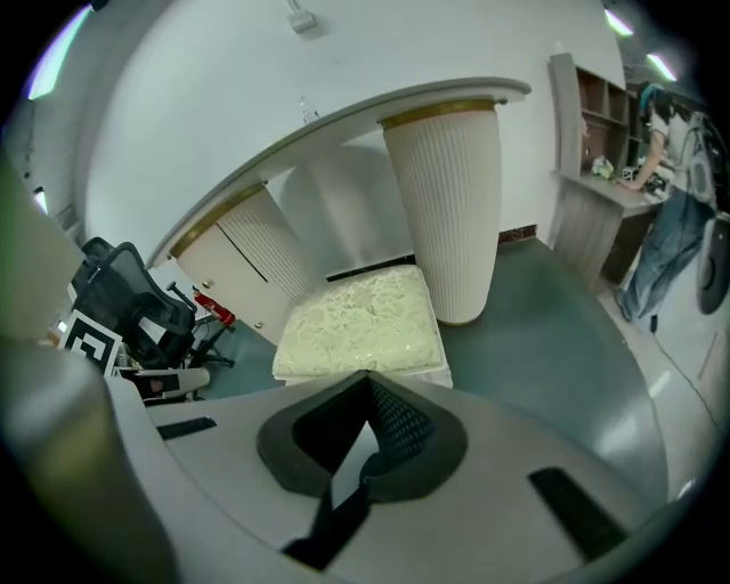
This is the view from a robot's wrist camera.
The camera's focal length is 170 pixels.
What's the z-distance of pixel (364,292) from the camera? About 36.7cm
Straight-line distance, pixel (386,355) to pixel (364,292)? About 14.9cm
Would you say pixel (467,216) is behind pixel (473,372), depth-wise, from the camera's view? No
